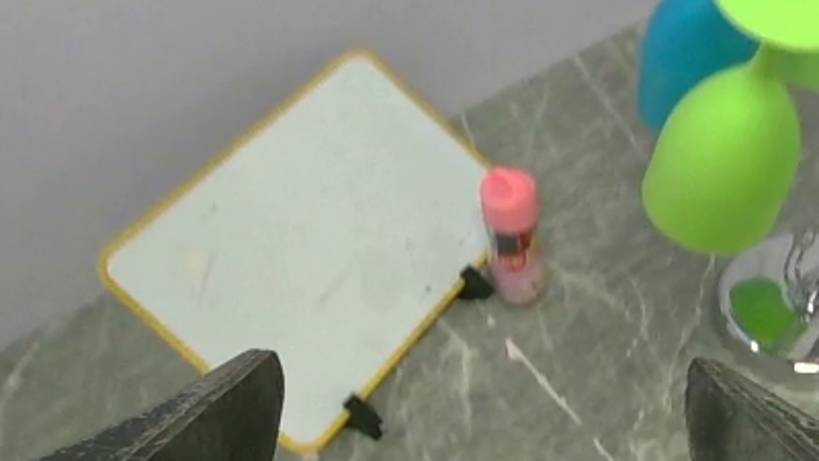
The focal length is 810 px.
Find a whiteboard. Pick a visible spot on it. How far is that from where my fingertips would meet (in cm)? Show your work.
Where the fingertips would meet: pixel (496, 373), depth ~ 14.9 cm
Whiteboard: pixel (320, 244), depth ~ 63.6 cm
Forward = object depth - fingertip depth = 63.6 - 14.9 = 48.7 cm
Right of the fingertips ~ -13.5 cm
Down from the fingertips ~ -4.0 cm
Straight-line distance = sqrt(forward**2 + right**2 + down**2) = sqrt(48.7**2 + (-13.5)**2 + (-4.0)**2) = 50.7 cm
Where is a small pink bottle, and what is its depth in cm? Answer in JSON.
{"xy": [506, 189], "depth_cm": 58.5}
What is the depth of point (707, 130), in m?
0.414
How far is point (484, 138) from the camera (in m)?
0.823
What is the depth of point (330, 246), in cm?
63.9
